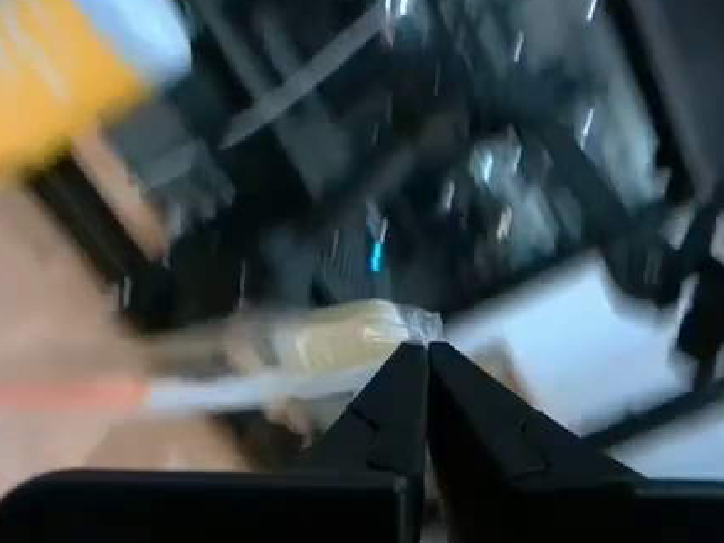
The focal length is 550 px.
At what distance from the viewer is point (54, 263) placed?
1.589 ft

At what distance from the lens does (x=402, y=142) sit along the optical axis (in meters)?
0.536

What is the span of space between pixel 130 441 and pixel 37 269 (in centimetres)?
16.5

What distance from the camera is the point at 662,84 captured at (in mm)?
3036

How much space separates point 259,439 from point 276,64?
2.114ft

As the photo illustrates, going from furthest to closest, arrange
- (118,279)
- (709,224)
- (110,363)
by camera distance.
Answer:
(118,279) > (110,363) > (709,224)

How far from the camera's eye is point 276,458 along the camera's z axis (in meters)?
0.638

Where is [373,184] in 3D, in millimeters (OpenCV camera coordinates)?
(12, -86, 539)

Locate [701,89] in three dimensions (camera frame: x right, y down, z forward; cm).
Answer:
(192.7, -103.1, 302.4)

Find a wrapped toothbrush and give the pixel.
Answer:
(318, 347)

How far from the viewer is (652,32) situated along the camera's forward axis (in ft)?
9.626

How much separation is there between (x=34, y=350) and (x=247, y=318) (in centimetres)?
18.9

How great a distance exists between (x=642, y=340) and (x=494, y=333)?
0.873 meters

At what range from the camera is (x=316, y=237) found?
544 mm

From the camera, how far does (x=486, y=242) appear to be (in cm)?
362.8

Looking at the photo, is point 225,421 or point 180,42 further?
point 225,421

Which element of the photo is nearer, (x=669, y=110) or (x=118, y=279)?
(x=118, y=279)

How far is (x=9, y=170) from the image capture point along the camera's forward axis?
43.5 centimetres
